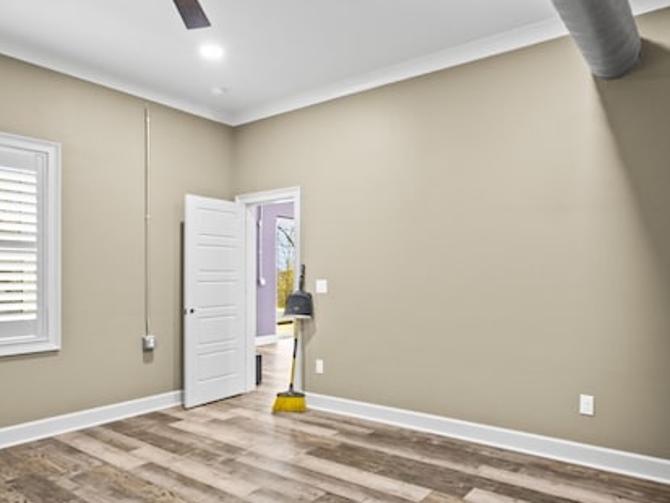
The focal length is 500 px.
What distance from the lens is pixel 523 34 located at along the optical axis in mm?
3498

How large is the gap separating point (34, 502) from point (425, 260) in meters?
2.97

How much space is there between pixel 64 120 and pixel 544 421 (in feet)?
14.2

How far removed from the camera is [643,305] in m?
2.95

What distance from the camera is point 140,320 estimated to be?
15.1 ft

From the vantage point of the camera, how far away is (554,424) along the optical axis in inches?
128

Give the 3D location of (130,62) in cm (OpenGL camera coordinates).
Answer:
(-164, 152, -421)

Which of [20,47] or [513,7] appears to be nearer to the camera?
[513,7]

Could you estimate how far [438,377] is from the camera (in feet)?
12.6

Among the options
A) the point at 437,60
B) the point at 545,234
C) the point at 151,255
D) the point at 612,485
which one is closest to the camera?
the point at 612,485

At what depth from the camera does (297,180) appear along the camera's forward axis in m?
4.91

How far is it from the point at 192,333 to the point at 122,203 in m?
1.33

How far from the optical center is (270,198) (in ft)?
17.0

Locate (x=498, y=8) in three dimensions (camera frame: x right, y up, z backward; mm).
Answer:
(1072, 1570, -3254)

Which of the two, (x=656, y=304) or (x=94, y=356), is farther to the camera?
(x=94, y=356)

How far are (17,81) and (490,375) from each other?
4162mm

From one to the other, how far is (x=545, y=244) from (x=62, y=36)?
376 cm

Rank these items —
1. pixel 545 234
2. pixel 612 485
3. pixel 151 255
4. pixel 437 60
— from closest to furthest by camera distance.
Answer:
pixel 612 485
pixel 545 234
pixel 437 60
pixel 151 255

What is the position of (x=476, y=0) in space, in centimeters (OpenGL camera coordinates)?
(90, 157, -317)

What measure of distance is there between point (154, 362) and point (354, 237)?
2.20 metres

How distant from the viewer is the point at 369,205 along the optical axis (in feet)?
14.3

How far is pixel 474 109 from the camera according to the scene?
148 inches

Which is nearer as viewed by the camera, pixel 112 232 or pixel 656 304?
pixel 656 304
